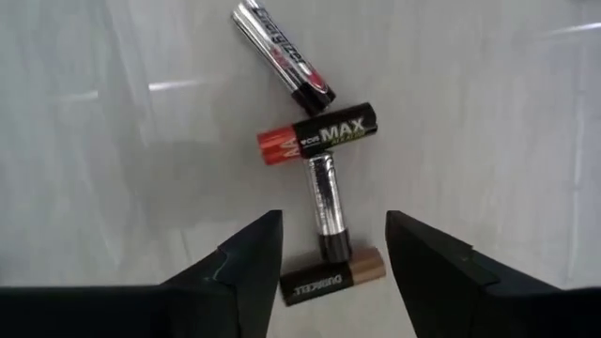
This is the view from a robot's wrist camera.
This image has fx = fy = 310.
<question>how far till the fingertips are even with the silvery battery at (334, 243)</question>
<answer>about 21 millimetres</answer>
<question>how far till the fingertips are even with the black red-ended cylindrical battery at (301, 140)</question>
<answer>about 25 millimetres</answer>
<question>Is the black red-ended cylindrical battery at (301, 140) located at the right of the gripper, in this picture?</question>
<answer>nope</answer>
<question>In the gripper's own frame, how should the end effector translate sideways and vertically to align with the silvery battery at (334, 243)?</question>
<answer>3 millimetres to the right; 23 millimetres down</answer>
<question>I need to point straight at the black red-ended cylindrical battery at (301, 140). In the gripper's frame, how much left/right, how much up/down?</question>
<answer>11 millimetres to the left; 24 millimetres up</answer>
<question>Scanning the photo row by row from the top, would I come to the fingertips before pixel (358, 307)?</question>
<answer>yep</answer>
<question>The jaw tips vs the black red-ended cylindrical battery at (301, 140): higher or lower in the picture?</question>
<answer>lower</answer>
